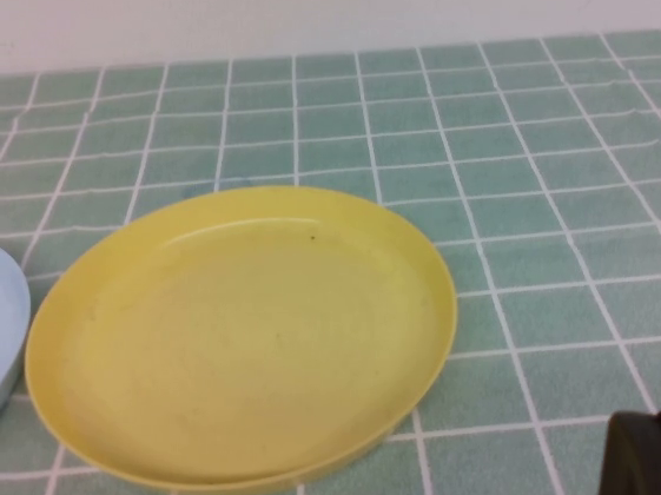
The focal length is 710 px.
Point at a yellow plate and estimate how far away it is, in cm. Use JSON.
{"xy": [242, 338], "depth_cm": 33.2}
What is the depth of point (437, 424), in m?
0.294
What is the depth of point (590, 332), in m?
0.331
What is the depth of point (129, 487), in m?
0.277
